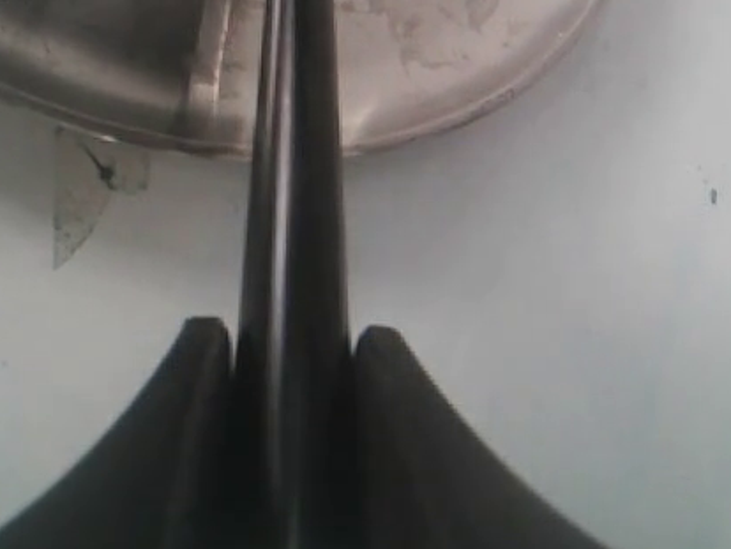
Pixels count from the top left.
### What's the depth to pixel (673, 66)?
26.1 centimeters from the camera.

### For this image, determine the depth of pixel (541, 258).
Estimated at 22.8 centimeters.

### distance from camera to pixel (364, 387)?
The depth is 10.5 centimeters.

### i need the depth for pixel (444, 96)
It's 22.5 centimeters away.

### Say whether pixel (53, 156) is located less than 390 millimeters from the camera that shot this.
Yes.

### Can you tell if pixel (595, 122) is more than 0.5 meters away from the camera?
No.

